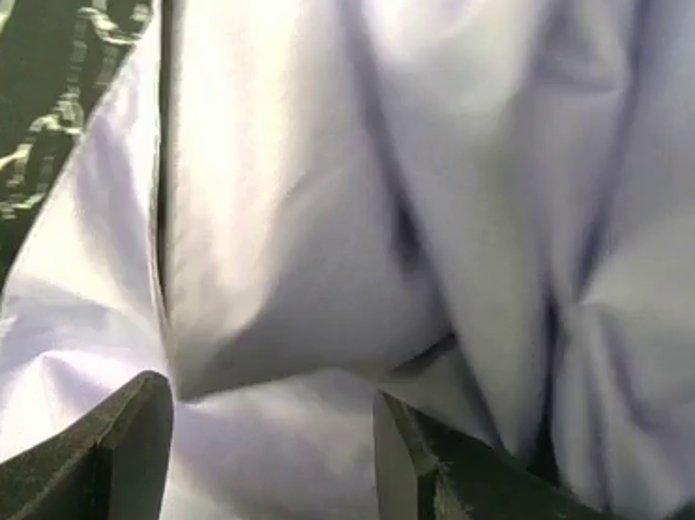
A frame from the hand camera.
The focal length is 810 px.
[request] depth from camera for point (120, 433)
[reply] 11 centimeters
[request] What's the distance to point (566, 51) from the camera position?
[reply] 13 centimeters
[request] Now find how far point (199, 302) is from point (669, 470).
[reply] 9 centimeters
